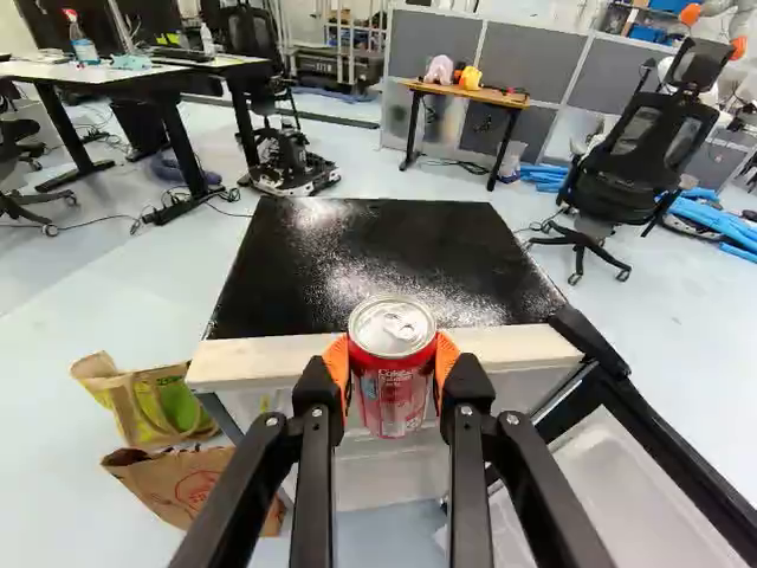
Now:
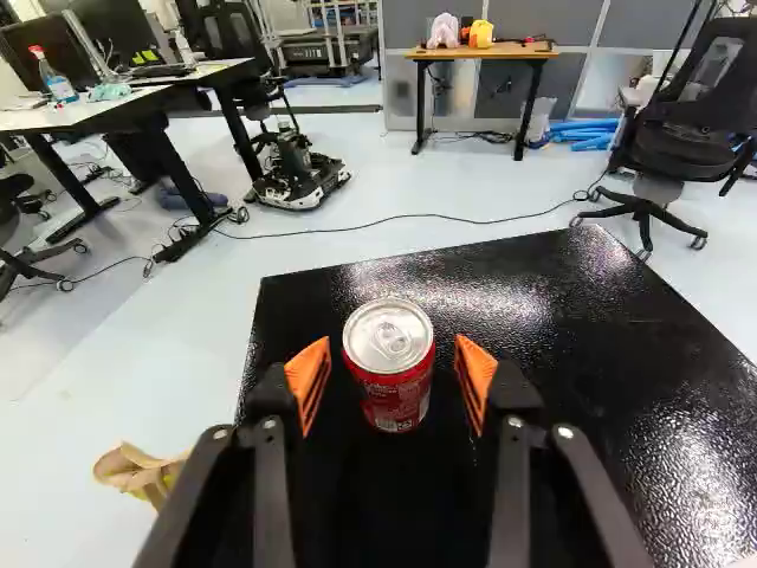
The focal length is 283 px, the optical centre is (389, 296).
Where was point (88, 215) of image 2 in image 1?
[81, 172]
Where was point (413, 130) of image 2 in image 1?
[403, 150]
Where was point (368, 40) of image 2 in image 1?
[376, 66]
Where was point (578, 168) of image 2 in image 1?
[539, 205]
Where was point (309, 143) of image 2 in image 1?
[307, 142]
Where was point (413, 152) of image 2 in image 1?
[401, 168]
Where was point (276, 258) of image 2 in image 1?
hidden
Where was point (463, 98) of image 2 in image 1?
[450, 130]
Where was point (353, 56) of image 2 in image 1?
[360, 77]
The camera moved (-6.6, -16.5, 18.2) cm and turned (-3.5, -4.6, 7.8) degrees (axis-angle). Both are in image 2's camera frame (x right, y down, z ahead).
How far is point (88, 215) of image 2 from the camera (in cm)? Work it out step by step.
Match in image 1: (81, 172)
Lens distortion: too large to triangulate
Estimated depth ≈ 208.3 cm
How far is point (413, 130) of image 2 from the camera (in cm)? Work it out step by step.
Match in image 1: (403, 150)
Lens distortion: small
Without the rotation = (403, 150) rotated by (3.5, 4.6, -7.8) degrees = (405, 125)
Shift in x = 405 − 413 = -8 px, too small to triangulate
Estimated depth ≈ 292.0 cm
